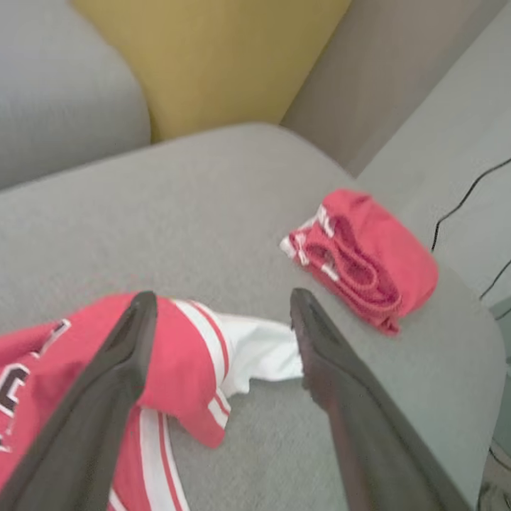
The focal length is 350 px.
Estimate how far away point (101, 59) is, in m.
0.532
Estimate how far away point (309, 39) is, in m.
0.595
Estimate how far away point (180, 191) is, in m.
0.380
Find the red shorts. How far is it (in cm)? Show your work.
Position in the image: (370, 256)
Edges: (315, 213), (420, 306)
Size in the image = √((420 − 315)² + (306 − 213)²) = 140 px
True size ≈ 14.2 cm
Distance = focal length × true size / size in the image = 350 × 14.2 / 140 = 35.5 cm
